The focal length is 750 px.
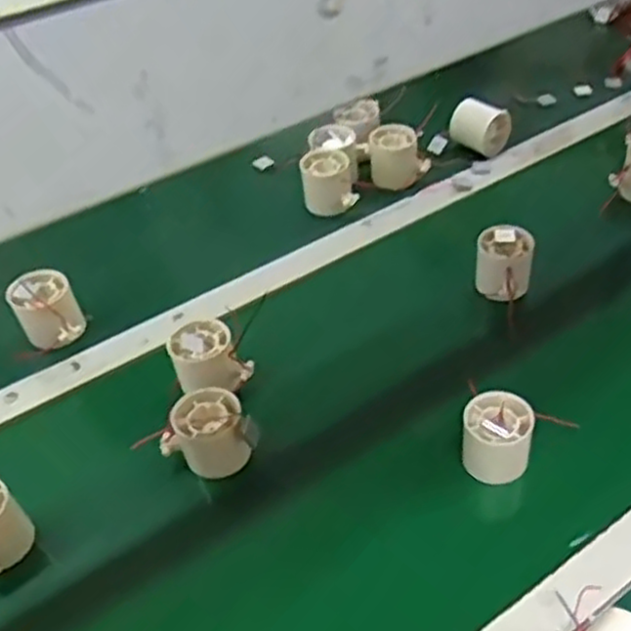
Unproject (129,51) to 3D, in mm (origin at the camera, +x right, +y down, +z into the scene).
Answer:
(-37, -52, 165)

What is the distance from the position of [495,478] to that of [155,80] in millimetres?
476

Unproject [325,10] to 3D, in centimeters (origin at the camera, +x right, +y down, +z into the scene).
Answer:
(0.3, -6.9, 18.3)

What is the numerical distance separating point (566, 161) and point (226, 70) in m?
0.825

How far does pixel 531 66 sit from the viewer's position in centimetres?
99.8

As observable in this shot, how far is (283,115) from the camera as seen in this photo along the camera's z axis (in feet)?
0.625

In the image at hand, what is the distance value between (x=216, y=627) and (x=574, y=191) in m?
0.686

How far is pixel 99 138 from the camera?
17.0 centimetres

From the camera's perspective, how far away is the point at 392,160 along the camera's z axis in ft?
2.960

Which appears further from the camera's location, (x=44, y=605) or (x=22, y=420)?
(x=22, y=420)

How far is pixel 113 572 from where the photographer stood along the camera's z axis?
61.2cm

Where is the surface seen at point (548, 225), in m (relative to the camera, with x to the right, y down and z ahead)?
(0.325, -0.125, 1.034)

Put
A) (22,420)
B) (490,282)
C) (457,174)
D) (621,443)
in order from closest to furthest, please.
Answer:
(22,420) < (490,282) < (457,174) < (621,443)

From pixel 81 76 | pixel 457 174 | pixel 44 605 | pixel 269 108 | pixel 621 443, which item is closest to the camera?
pixel 81 76

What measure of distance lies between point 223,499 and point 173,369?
122mm

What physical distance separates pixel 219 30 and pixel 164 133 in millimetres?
25

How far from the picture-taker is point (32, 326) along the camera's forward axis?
739 millimetres

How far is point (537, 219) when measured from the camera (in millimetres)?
1032

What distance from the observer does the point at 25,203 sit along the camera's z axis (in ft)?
0.551

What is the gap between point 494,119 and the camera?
929mm

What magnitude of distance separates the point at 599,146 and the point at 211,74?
81.1 centimetres
